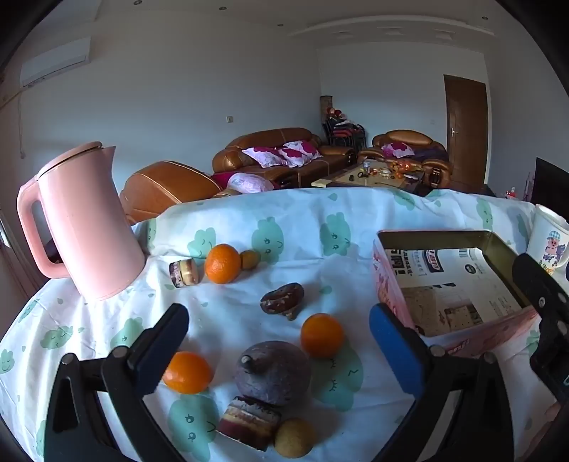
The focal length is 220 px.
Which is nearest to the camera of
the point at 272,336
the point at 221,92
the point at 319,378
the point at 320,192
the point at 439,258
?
the point at 319,378

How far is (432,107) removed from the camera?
8.648 ft

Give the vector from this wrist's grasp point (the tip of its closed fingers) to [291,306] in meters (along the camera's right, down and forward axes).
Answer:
(0.012, 0.022, 0.057)

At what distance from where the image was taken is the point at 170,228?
1.033ft

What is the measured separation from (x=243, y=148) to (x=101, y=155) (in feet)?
8.109

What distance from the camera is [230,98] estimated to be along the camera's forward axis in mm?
2366

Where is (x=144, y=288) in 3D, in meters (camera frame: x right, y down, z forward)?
(-0.180, 0.061, 0.251)

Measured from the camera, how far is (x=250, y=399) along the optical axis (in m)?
0.107

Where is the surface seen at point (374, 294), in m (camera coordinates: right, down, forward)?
(0.102, 0.055, 0.210)

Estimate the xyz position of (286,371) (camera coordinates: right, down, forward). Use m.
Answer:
(0.005, 0.076, 0.112)

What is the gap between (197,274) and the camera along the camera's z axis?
0.256 meters

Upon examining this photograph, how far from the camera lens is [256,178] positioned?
1.372 meters

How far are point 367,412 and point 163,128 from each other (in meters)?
2.565

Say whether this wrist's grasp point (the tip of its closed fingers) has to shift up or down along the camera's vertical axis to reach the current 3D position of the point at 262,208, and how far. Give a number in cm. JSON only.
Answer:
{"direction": "up", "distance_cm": 8.4}

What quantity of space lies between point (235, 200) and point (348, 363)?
267mm

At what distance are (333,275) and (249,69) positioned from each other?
3381 millimetres

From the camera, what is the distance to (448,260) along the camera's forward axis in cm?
22.5

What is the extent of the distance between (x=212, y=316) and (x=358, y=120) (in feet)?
15.122

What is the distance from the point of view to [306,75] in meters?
3.302

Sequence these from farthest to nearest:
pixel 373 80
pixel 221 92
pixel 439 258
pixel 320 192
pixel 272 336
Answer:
pixel 373 80
pixel 221 92
pixel 320 192
pixel 439 258
pixel 272 336

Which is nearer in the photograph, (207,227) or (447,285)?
(447,285)

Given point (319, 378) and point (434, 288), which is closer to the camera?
point (319, 378)

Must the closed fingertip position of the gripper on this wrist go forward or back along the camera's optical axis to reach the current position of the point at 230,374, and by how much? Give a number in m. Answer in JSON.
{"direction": "forward", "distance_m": 0.019}

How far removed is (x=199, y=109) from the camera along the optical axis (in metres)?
2.109

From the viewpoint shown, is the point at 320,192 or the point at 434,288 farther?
the point at 320,192

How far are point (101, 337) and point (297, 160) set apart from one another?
8.656 ft

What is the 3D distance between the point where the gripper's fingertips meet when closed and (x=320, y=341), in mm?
53
